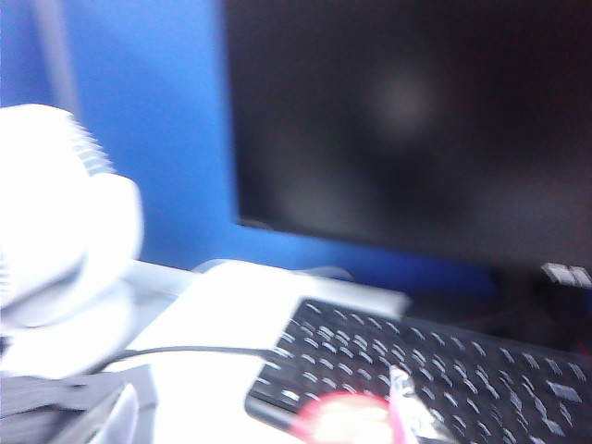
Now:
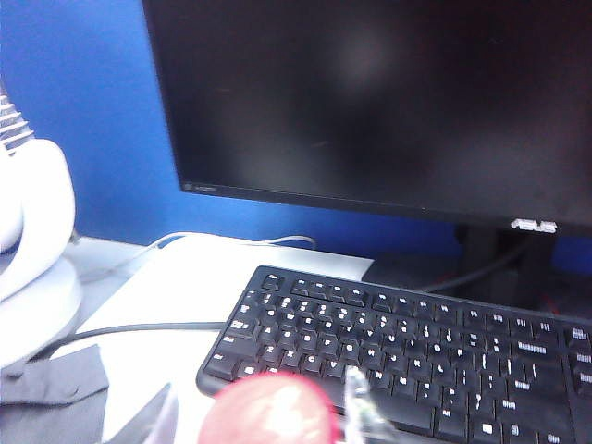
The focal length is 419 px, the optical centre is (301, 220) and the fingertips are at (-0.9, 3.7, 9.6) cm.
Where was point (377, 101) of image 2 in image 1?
[418, 148]
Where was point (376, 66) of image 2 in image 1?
[419, 116]
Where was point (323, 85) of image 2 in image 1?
[368, 132]
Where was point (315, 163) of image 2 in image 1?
[357, 203]
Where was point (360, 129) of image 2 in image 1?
[400, 174]
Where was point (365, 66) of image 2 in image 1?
[408, 116]
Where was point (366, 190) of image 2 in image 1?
[405, 229]
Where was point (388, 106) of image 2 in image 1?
[428, 154]
